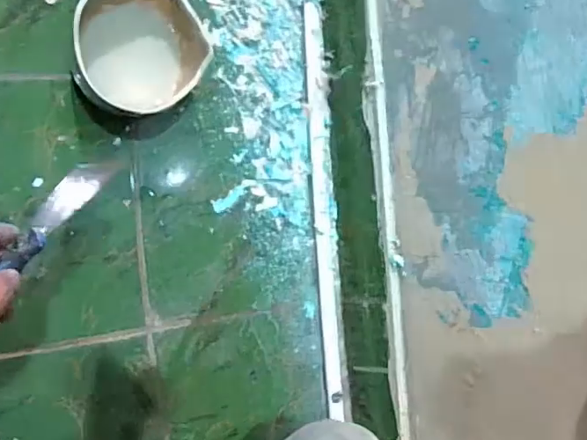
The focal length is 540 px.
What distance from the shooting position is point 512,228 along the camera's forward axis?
0.566 meters

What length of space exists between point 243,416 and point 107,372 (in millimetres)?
199

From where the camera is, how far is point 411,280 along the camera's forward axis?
702 millimetres

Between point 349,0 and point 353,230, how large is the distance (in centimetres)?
35.4

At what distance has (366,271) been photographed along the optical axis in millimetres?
771

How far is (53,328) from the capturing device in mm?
575

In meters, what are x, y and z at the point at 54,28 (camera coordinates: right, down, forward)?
(-0.299, -0.237, 0.592)

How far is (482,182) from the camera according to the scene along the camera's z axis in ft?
1.971

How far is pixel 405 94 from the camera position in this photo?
69.8 centimetres

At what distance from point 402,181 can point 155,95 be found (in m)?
0.336

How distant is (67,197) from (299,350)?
15.12 inches

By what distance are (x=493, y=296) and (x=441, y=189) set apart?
147 mm

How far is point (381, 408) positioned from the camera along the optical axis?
0.758 meters

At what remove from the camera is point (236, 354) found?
702mm

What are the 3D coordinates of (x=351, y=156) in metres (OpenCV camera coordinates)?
(0.082, -0.093, 0.785)

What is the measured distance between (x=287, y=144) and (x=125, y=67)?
0.264m

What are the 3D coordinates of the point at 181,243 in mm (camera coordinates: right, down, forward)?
(-141, 27, 675)

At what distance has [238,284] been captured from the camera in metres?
0.715
